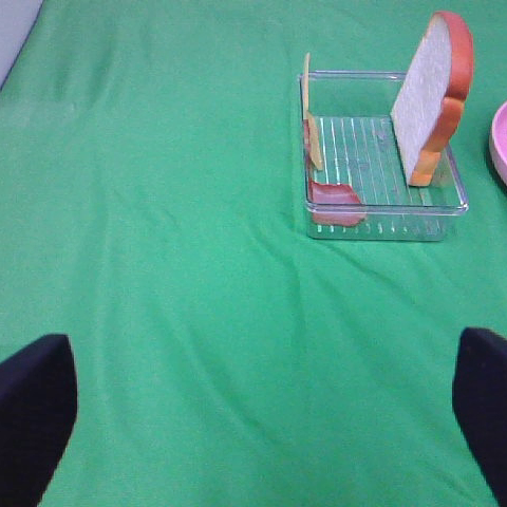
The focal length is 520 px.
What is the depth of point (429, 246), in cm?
46.1
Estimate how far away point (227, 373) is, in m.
0.380
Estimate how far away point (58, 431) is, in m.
0.111
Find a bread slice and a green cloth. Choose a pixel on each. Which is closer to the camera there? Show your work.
Bread slice: pixel (427, 111), depth ~ 46.5 cm
Green cloth: pixel (264, 364), depth ~ 38.5 cm
Compare the depths: 38.5 < 46.5
Closer: green cloth
